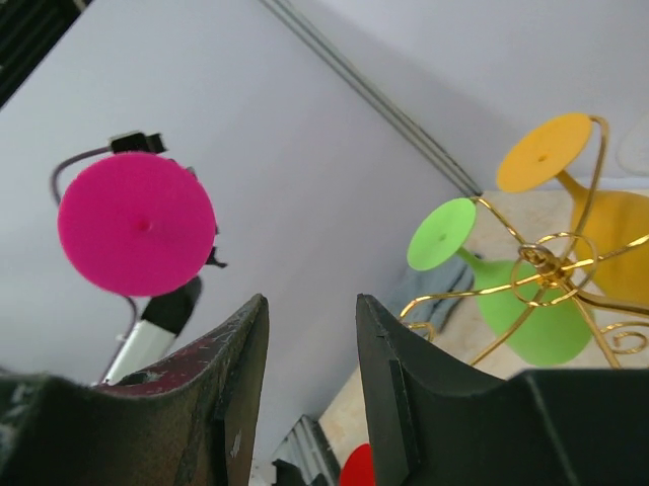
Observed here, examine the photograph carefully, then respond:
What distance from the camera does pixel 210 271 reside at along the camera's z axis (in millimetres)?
910

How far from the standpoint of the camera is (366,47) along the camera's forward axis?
32.36 inches

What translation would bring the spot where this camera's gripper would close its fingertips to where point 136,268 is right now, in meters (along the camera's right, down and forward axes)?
(-0.094, -0.008, 0.057)

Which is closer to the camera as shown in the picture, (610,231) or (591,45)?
(610,231)

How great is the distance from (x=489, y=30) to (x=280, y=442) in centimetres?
99.5

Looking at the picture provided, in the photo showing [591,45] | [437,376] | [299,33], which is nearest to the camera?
[437,376]

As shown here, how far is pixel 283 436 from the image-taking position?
1.010 m

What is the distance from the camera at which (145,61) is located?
822 millimetres

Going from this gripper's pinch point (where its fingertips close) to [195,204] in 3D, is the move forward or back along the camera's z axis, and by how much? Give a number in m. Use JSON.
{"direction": "forward", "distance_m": 0.067}

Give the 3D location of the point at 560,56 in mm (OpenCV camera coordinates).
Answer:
(329, -266, 548)

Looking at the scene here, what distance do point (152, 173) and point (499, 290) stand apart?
24.2cm

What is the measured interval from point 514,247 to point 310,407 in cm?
62.8

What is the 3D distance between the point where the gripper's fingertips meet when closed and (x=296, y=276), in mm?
820

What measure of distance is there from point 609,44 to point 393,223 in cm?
58.4

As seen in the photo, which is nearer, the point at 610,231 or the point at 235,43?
the point at 610,231

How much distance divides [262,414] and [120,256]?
35.15 inches

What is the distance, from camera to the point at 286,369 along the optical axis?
989 millimetres

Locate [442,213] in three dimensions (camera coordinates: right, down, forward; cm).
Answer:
(10.8, -3.0, 36.2)

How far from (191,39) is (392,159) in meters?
0.528

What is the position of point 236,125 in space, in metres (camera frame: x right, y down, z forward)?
(-0.195, -0.270, 0.882)

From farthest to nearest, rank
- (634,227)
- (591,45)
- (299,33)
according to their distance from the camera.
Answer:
(299,33)
(591,45)
(634,227)

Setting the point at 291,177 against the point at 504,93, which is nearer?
the point at 504,93

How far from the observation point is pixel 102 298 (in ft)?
2.803

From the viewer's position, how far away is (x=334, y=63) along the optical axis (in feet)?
2.972

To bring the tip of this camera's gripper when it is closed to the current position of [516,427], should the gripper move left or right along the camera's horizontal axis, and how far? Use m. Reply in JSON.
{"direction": "right", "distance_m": 0.022}

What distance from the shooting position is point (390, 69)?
83.7 cm

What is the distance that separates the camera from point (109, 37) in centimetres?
80.1
